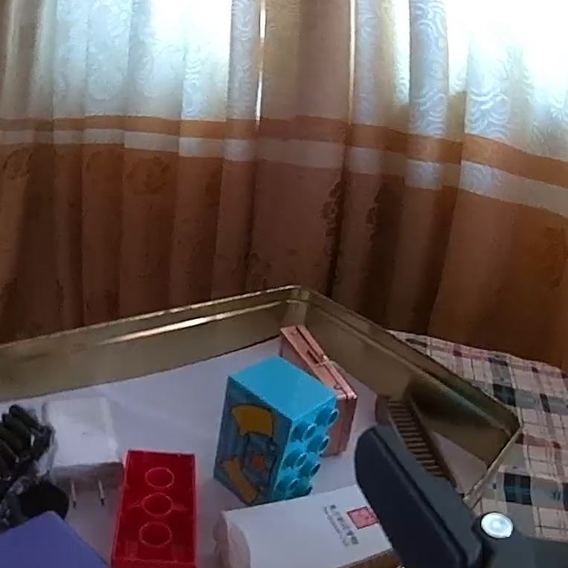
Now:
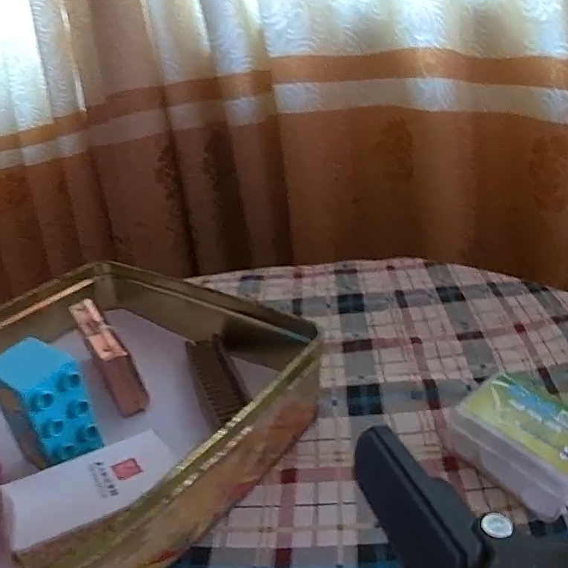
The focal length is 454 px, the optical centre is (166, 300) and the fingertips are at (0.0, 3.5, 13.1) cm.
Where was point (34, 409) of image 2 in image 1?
[294, 439]
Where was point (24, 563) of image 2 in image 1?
out of view
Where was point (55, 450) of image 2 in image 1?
[281, 482]
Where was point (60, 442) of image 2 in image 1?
[291, 475]
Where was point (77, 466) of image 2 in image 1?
[310, 505]
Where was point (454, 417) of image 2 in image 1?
out of view
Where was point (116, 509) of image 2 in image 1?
[357, 560]
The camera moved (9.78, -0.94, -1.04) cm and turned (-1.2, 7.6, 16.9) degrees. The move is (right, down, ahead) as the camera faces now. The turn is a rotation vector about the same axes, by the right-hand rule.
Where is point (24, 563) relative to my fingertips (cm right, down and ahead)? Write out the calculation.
Same point in image 1: out of view, so can't triangulate
Depth ≈ 15.0 cm
Right of the camera ≈ -5.6 cm
Down from the camera ≈ 10.3 cm
From the fingertips = (right, down, depth) - fingertips = (-5.6, 10.3, 15.0) - (0.0, 3.5, 13.1) = (-5.6, 6.8, 1.9) cm
Between the fingers? no
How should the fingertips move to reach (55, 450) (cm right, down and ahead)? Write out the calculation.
Same point in image 1: (281, 482)
Lens distortion: too large to triangulate
Depth ≈ 20.0 cm
Right of the camera ≈ -5.2 cm
Down from the camera ≈ 7.0 cm
From the fingertips = (right, down, depth) - fingertips = (-5.2, 7.0, 20.0) - (0.0, 3.5, 13.1) = (-5.2, 3.5, 6.9) cm
Between the fingers? no
